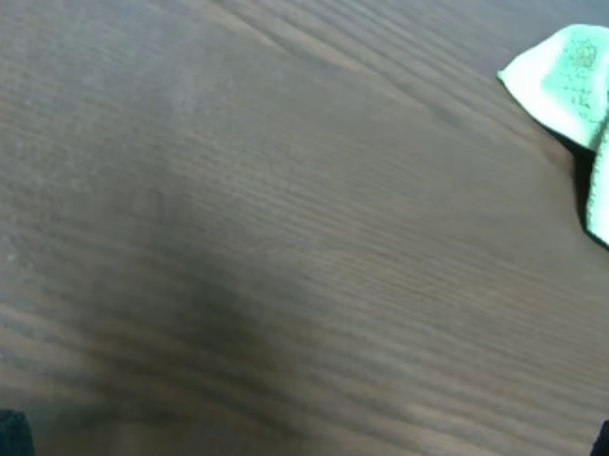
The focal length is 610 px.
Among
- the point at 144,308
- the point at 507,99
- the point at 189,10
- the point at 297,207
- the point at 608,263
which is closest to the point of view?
the point at 144,308

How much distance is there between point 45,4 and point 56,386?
0.510 feet

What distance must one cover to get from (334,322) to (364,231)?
0.155 ft

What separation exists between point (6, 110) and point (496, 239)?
22.0 cm

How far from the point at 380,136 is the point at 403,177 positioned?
0.024m

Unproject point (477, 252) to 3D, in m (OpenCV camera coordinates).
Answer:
(0.082, 0.011, 0.285)

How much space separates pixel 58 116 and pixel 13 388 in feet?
0.330

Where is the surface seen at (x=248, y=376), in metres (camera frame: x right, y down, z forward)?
(-0.019, 0.051, 0.207)

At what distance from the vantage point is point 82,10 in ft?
0.828

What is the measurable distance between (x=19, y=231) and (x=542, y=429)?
0.216 meters

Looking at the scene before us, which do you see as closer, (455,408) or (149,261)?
(149,261)

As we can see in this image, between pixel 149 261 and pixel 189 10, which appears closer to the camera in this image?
pixel 149 261

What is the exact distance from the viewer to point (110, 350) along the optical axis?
0.191 meters

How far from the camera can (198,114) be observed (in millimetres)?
252

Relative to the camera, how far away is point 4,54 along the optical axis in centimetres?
22.6

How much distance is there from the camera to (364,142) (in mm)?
287

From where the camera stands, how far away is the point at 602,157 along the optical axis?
34.7cm

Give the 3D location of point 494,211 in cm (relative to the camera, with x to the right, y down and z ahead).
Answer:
(9.6, -0.8, 30.4)

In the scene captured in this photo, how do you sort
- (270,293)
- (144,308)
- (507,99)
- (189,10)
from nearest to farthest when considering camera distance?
(144,308), (270,293), (189,10), (507,99)

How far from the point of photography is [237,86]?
10.61 inches

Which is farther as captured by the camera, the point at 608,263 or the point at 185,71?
the point at 608,263

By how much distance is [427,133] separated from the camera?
311 mm

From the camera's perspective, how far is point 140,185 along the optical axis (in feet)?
0.736
